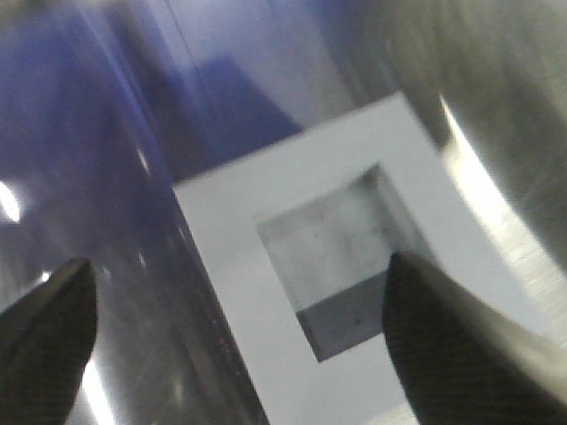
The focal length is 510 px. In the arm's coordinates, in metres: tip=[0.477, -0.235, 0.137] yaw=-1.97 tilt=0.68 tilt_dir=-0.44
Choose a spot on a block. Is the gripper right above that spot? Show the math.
Block: at (232, 247)
Where the gripper would land: (236, 300)
Gap right in the picture ~ -0.001 m
Gap up in the picture ~ 0.017 m
Picture right, in the arm's axes = (cos(yaw), sin(yaw)) = (cos(-1.97), sin(-1.97)) = (-0.389, -0.921)
Picture up, in the arm's axes = (-sin(yaw), cos(yaw)) = (0.921, -0.389)
Move = gap right * picture right + gap up * picture up = -0.001 * (-0.389, -0.921) + 0.017 * (0.921, -0.389) = (0.016, -0.006) m
Target = tip + move = (0.477, -0.235) + (0.016, -0.006) = (0.493, -0.241) m
Length of the move = sqrt(0.016**2 + (-0.006)**2) = 0.017 m
Lined up (within 0.02 m)? 0.017 < 0.02, so yes
